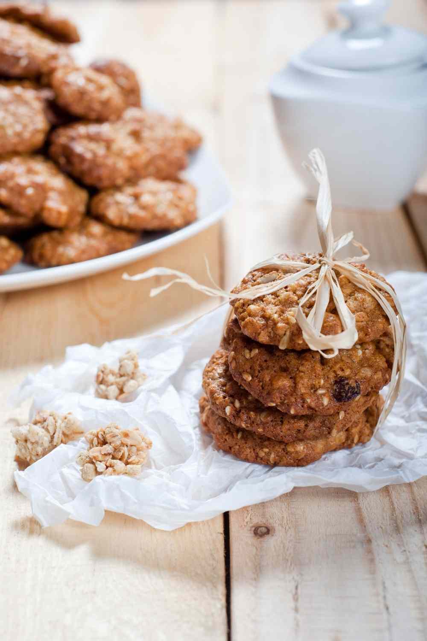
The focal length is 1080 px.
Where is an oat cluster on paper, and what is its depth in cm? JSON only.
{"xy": [113, 452], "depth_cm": 44.6}
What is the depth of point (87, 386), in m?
0.51
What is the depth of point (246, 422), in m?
0.44
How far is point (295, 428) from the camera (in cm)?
44.0
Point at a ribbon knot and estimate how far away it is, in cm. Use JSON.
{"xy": [317, 289], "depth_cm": 43.9}
